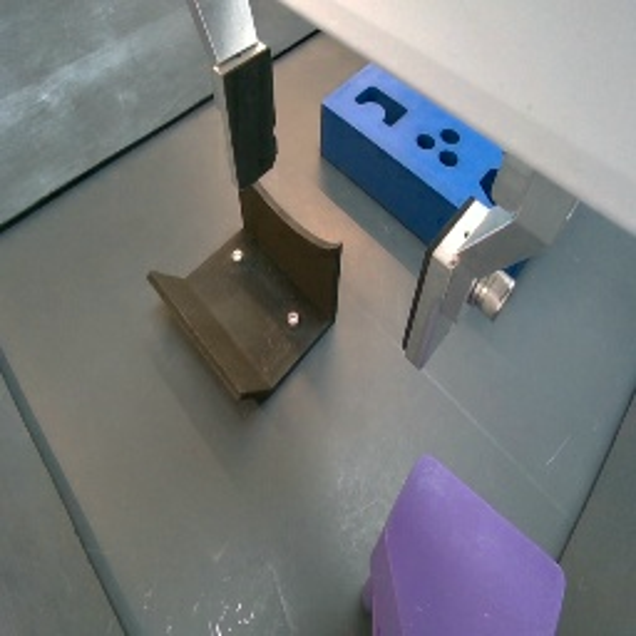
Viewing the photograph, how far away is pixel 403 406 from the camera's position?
0.31 metres

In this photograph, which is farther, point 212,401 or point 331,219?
point 331,219

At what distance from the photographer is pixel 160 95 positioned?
1.495 ft

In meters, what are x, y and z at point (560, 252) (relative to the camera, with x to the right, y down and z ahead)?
(0.249, -0.049, 0.383)

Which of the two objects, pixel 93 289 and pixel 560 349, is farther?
pixel 93 289

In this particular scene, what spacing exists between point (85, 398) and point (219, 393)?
0.11 metres

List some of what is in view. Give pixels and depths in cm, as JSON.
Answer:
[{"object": "dark L-shaped fixture", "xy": [249, 311], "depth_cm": 34.1}]

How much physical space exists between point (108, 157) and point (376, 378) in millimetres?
349

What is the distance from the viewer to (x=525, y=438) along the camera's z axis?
0.30m

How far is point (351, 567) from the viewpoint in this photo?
26.0cm

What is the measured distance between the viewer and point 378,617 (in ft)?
0.45

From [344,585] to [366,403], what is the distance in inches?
3.99

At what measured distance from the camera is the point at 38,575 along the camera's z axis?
0.23 meters

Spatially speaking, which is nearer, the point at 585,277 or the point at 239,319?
the point at 239,319

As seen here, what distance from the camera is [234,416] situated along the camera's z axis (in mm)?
306

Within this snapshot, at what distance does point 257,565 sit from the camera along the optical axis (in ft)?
0.85

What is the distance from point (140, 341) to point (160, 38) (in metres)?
0.29

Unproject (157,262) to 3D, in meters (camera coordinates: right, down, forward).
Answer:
(-0.148, -0.040, 0.373)
